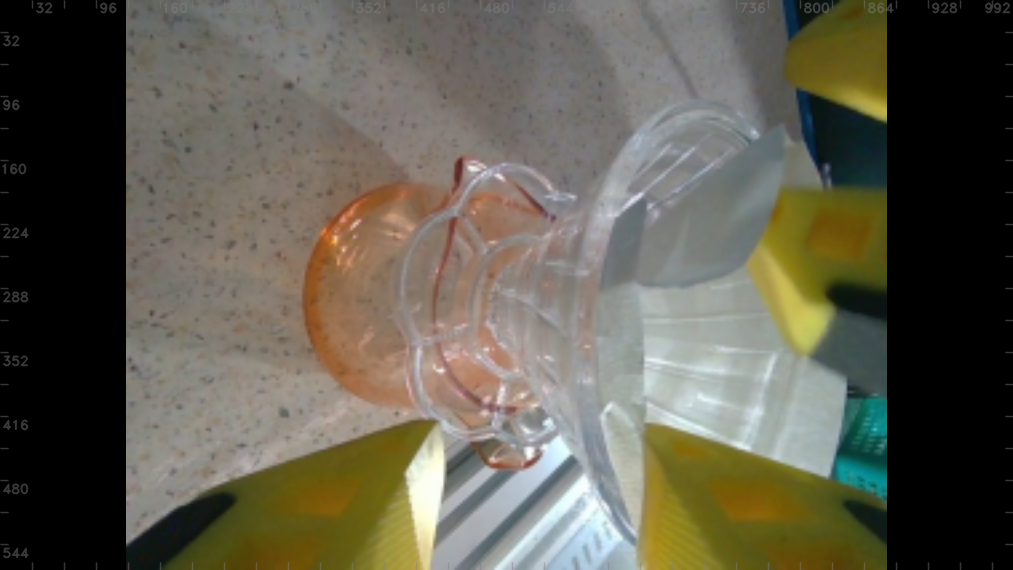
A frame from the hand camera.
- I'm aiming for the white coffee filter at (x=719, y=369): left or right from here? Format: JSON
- {"value": "right"}
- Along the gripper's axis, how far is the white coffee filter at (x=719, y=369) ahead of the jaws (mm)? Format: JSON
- {"value_mm": 46}
